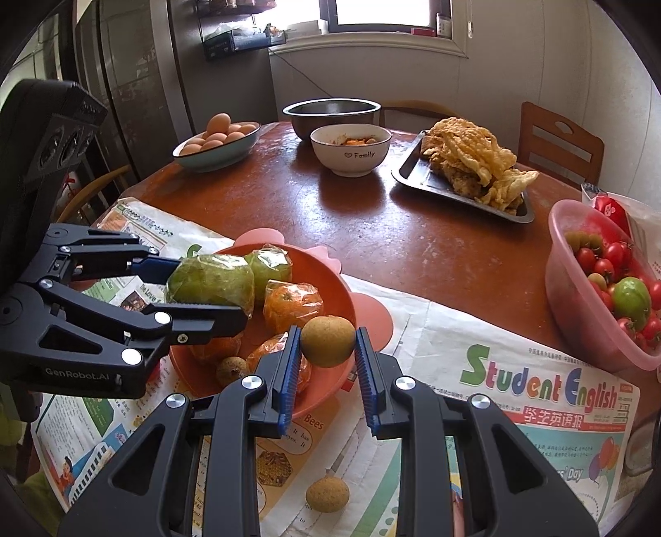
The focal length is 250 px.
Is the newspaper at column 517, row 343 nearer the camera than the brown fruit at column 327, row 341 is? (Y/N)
N.
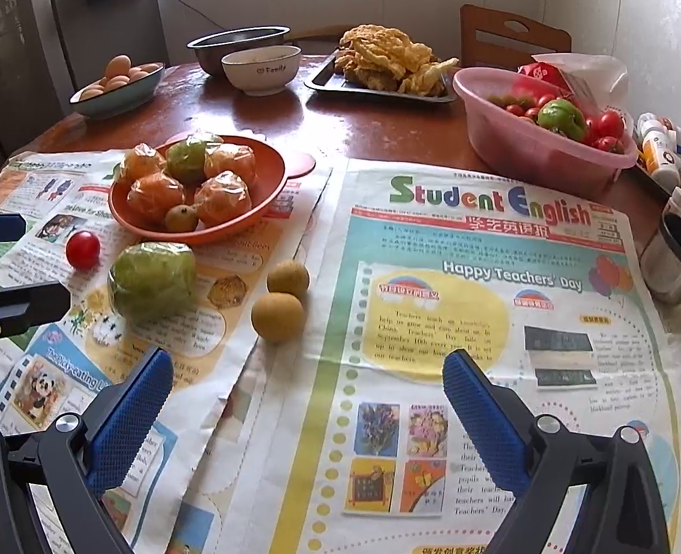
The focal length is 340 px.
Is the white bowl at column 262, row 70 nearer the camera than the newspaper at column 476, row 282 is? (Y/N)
N.
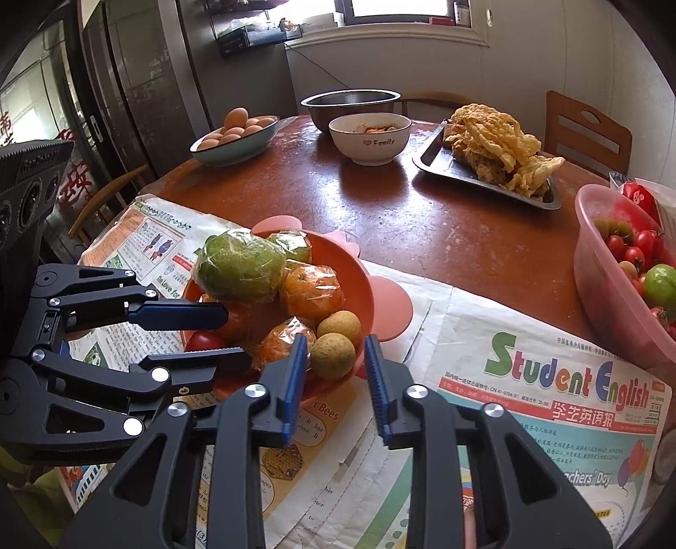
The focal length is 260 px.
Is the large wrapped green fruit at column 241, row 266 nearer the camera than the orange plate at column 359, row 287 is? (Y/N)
Y.
